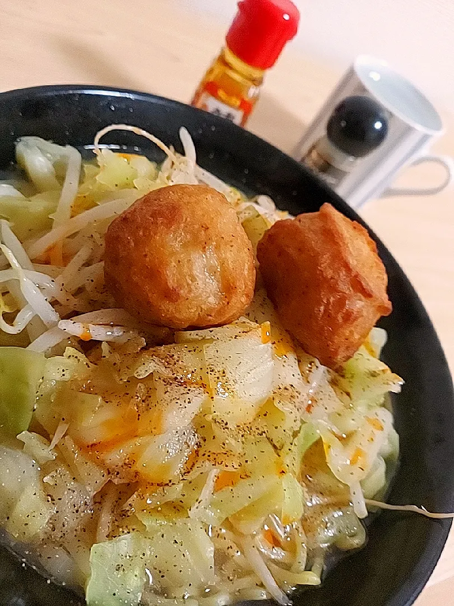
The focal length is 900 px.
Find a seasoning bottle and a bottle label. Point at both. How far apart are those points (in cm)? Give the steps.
Seasoning bottle: pixel (348, 138), depth ~ 54.2 cm
Bottle label: pixel (219, 108), depth ~ 55.4 cm
Gap across the image ~ 8.0 cm
Depth gap = 55.4 - 54.2 = 1.2 cm
Total distance = sqrt(gap across the image**2 + depth gap**2) = sqrt(8.0**2 + 1.2**2) = 8.1 cm
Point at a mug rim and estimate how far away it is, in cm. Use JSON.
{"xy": [387, 103], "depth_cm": 57.4}
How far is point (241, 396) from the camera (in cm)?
39.8
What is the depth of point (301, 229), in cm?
43.0
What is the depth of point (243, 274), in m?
0.405
